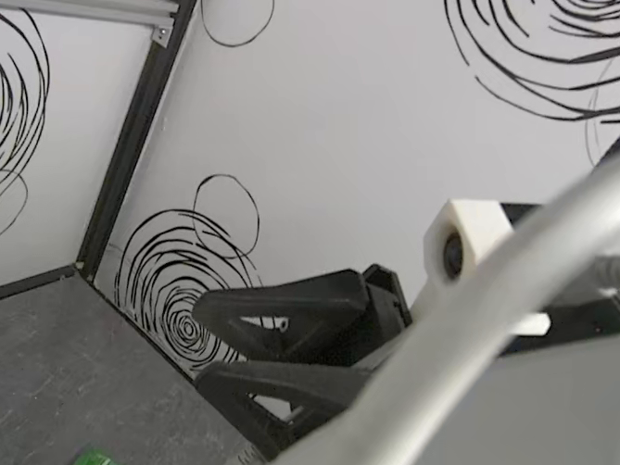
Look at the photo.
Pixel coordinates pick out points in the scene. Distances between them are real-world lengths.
Measured point to point, the spot at 200,264 and the spot at 98,219 are 0.194 meters apart.
Judging by eye, the spot at 104,420 is 0.765 meters from the camera.
The spot at 377,69 has a depth from the camera of 0.767 meters.
